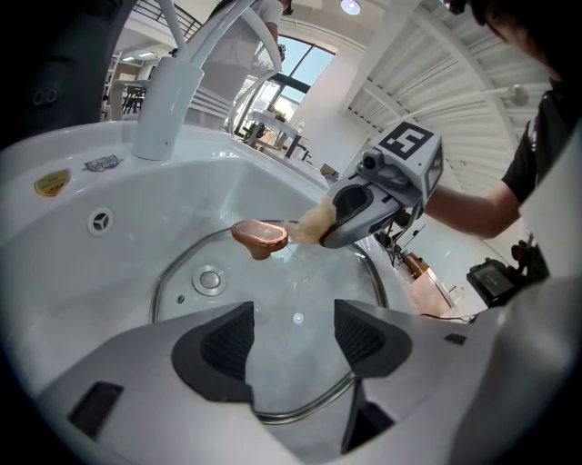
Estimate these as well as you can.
<question>Need depth of pixel (x=224, y=120) from the camera.</question>
<answer>approx. 50.9 cm</answer>
<question>Which is nearer in depth, pixel (x=215, y=175) or pixel (x=382, y=150)?</question>
<answer>pixel (x=382, y=150)</answer>
<question>distance camera pixel (x=416, y=271)</question>
<answer>approx. 271.7 cm</answer>
